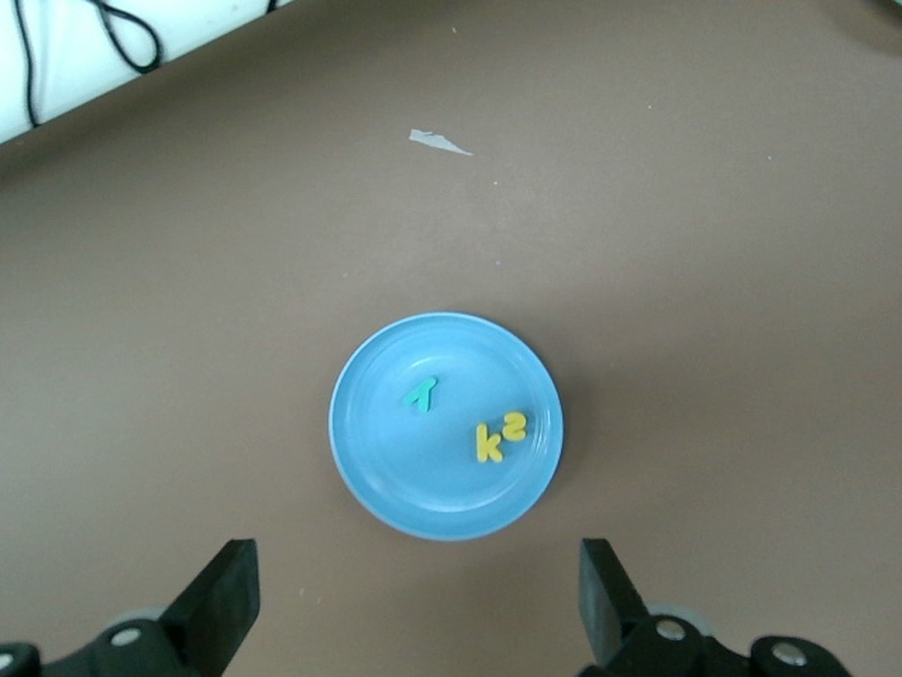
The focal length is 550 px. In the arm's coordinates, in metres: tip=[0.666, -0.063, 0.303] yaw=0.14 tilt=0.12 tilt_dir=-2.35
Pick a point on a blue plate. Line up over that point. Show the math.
Blue plate: pixel (402, 433)
Spot straight below the gripper: (478, 359)
Gap right in the picture: about -0.068 m
Gap up in the picture: about -0.066 m
Picture right, in the arm's axes = (cos(yaw), sin(yaw)) = (cos(0.14), sin(0.14)) = (0.990, 0.140)
Picture up, in the arm's axes = (-sin(yaw), cos(yaw)) = (-0.140, 0.990)
Move = gap right * picture right + gap up * picture up = -0.068 * (0.990, 0.140) + (-0.066) * (-0.140, 0.990) = (-0.058, -0.075) m
Goal = tip + move = (0.666, -0.063) + (-0.058, -0.075) = (0.608, -0.138) m
Distance to move = sqrt((-0.058)^2 + (-0.075)^2) = 0.095 m
Already lined up (within 0.02 m)? 0.095 >= 0.02, so no
